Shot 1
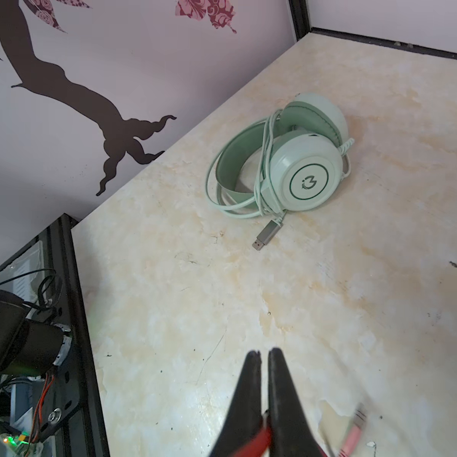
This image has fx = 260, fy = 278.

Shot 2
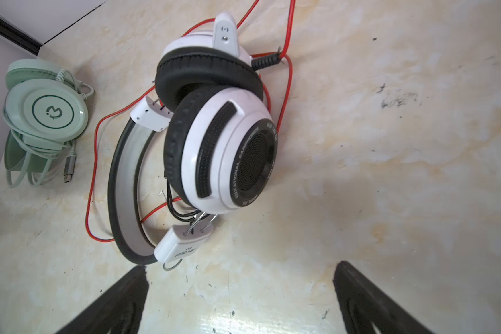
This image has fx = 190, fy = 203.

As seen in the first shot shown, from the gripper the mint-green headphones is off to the right.
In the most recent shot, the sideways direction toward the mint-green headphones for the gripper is left.
